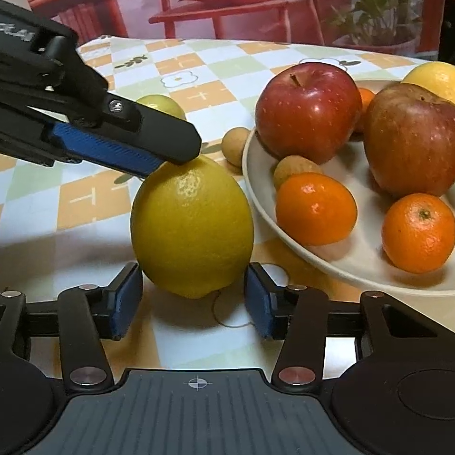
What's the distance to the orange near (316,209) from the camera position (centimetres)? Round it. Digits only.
15
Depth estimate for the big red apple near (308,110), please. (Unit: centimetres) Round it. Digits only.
18
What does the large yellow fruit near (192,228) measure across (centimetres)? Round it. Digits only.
5
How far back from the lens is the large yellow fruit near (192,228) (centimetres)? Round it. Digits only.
13
